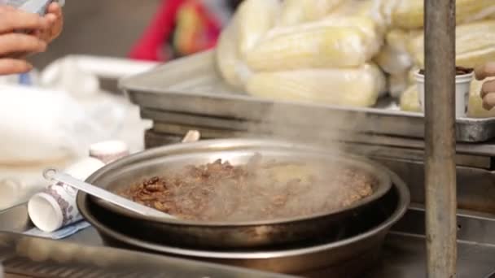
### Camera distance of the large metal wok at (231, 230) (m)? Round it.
Approximately 1.7 m.

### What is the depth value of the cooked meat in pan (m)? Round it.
Approximately 1.9 m.

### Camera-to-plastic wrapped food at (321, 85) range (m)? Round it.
Approximately 2.2 m.

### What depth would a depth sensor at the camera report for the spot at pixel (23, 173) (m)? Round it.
Approximately 2.4 m.

